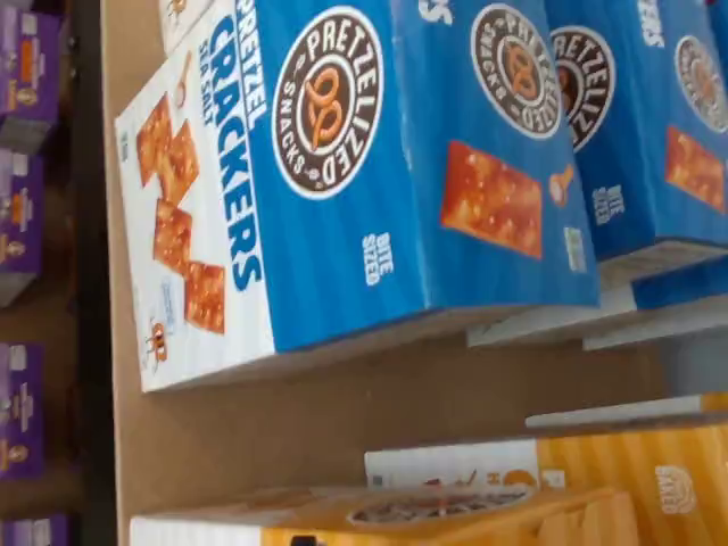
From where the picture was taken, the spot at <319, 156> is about 21 cm away.
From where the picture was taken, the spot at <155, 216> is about 31 cm away.
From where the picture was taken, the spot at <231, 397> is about 36 cm away.
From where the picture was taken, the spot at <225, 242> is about 26 cm away.
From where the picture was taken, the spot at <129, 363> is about 33 cm away.
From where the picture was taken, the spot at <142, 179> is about 32 cm away.
